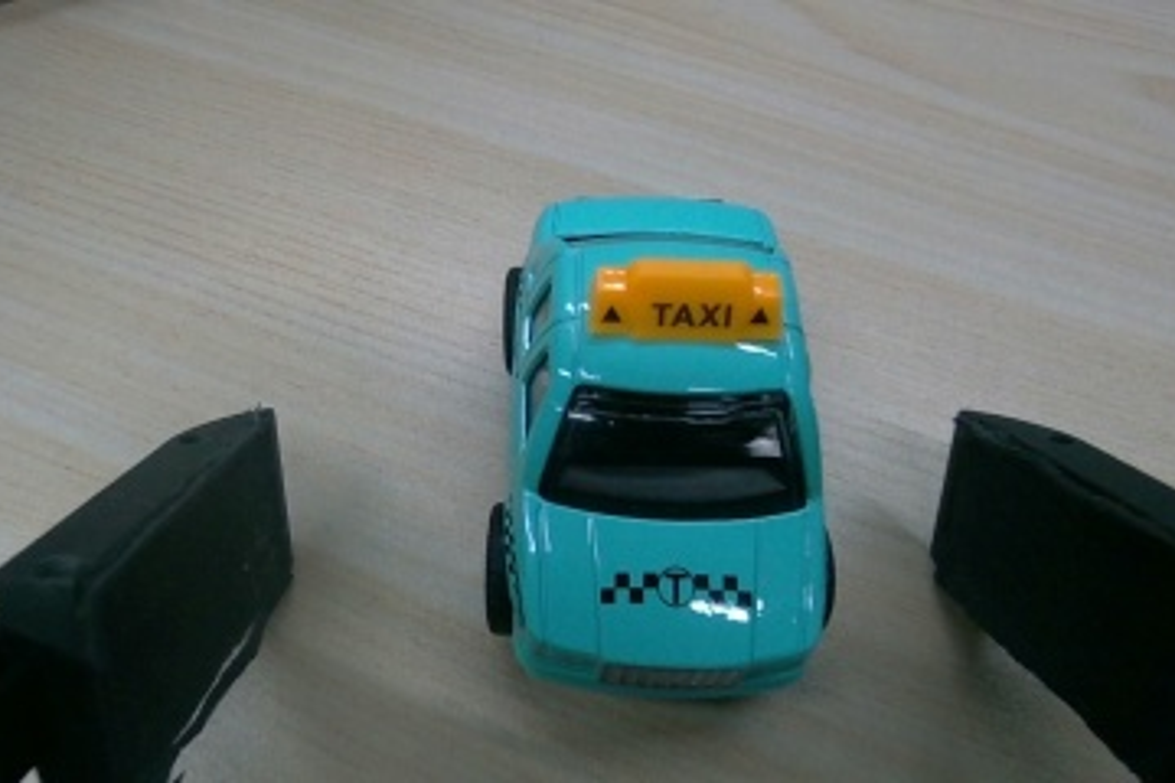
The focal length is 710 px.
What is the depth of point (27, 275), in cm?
12.2
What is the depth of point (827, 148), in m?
0.136
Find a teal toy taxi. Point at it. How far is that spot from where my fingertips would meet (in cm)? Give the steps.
Where the fingertips would meet: pixel (603, 432), depth ≈ 11.2 cm
Teal toy taxi: pixel (660, 579), depth ≈ 7.4 cm
Ahead = object depth - fingertip depth = 7.4 - 11.2 = -3.8 cm
Right of the fingertips ≈ 0.3 cm
Down from the fingertips ≈ 1.3 cm
Straight-line distance = √(ahead² + right² + down²) = √((-3.8)² + 0.3² + 1.3²) = 4.0 cm
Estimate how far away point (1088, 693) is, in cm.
6.7
